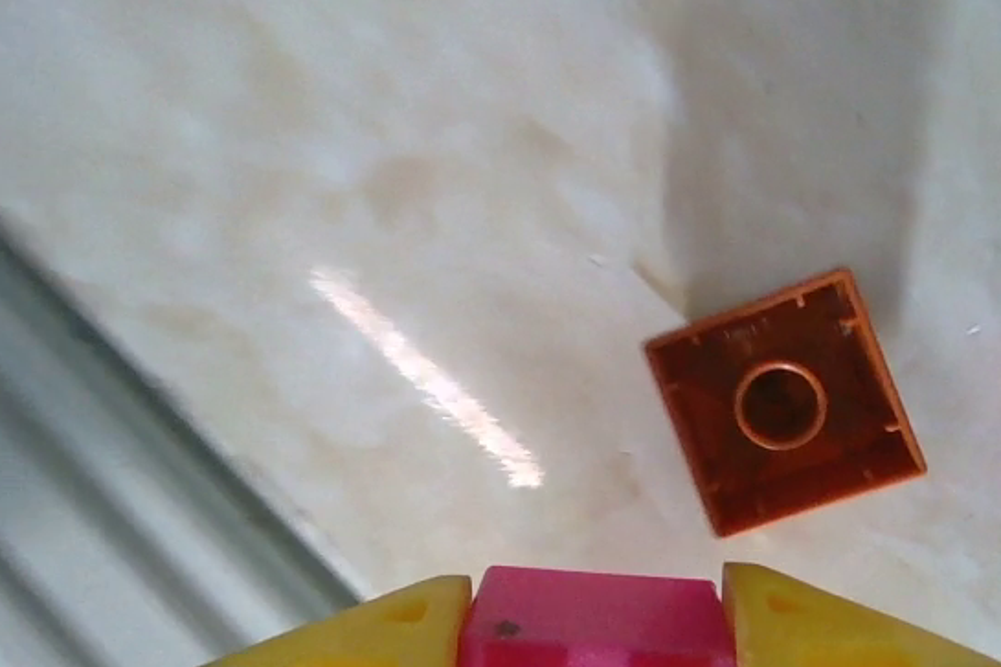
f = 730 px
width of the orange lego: 34 millimetres
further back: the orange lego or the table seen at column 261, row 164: the table
